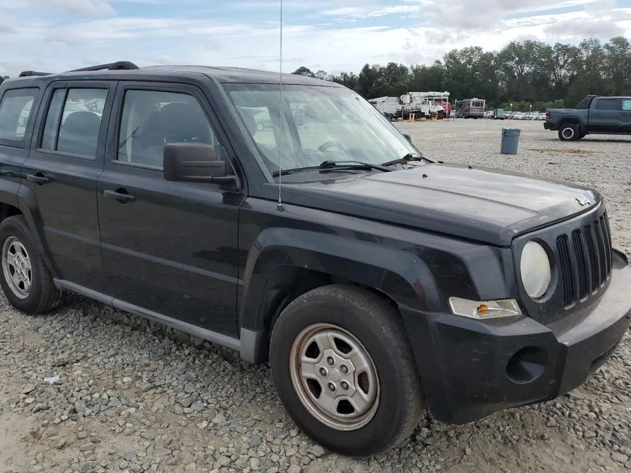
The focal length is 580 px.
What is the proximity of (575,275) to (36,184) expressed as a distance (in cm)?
367

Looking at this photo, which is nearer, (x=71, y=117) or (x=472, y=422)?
(x=472, y=422)

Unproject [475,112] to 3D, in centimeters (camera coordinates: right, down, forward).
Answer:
(1954, -1515, 7134)

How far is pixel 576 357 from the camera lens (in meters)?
2.52

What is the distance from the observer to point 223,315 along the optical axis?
10.8 feet

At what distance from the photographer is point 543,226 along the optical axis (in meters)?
2.65

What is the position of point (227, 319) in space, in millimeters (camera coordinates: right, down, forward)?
(-498, 469, 3273)

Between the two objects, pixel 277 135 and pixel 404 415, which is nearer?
pixel 404 415

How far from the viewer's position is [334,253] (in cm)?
268

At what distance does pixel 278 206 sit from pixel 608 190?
32.4 ft

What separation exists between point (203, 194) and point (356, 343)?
1.22 metres

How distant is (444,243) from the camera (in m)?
2.46

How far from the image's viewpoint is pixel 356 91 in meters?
4.49

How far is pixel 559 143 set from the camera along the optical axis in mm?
22728

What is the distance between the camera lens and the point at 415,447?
2.98 meters

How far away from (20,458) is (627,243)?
6661 millimetres

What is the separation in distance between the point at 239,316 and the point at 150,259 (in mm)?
780

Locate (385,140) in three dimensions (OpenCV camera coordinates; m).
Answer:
(0.47, -0.65, 3.96)

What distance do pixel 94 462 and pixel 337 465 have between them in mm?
1199

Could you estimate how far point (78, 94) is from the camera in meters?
4.11

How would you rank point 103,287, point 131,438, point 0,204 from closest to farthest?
1. point 131,438
2. point 103,287
3. point 0,204

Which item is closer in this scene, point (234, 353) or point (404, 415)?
point (404, 415)

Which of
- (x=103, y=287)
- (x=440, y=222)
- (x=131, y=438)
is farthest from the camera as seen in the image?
(x=103, y=287)
